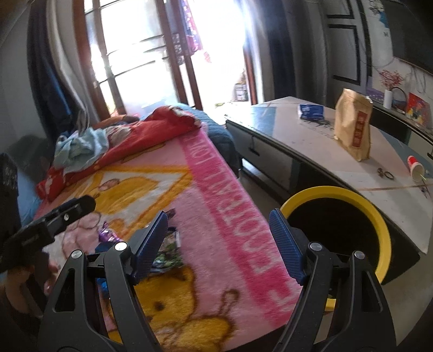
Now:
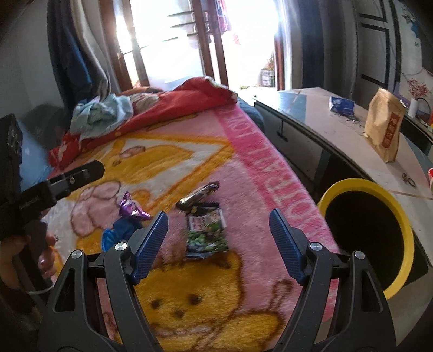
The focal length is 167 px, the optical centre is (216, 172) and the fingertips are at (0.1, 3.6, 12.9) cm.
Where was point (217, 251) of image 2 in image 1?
[173, 266]
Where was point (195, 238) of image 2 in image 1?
[156, 257]
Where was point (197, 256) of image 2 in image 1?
[158, 271]
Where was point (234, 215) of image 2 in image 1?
[189, 236]
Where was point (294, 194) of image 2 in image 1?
[242, 213]
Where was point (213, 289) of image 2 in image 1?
[173, 297]
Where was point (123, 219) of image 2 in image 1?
[102, 245]
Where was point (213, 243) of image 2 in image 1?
[171, 260]
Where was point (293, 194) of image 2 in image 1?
[242, 213]
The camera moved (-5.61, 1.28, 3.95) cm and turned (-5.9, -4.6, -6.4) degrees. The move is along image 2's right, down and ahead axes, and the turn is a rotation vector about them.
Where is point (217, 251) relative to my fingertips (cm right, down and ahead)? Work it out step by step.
Match in image 1: (173, 266)
Lens distortion: too large to triangulate
Depth ≈ 17.8 cm
Right of the camera ≈ 0.1 cm
Down from the camera ≈ 9.1 cm
Offset = (right, down, depth) − fingertips = (0.1, 9.1, 17.8) − (0.1, 3.6, 12.9) = (0.0, 5.5, 4.9) cm
If I closed now, would that point be between the fingertips? no
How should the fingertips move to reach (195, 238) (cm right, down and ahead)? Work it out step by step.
Match in image 1: (156, 257)
Lens distortion: too large to triangulate
Depth ≈ 18.6 cm
Right of the camera ≈ -2.5 cm
Down from the camera ≈ 7.9 cm
Offset = (right, down, depth) − fingertips = (-2.5, 7.9, 18.6) − (0.1, 3.6, 12.9) = (-2.6, 4.3, 5.7) cm
If I closed now, would that point be between the fingertips? no
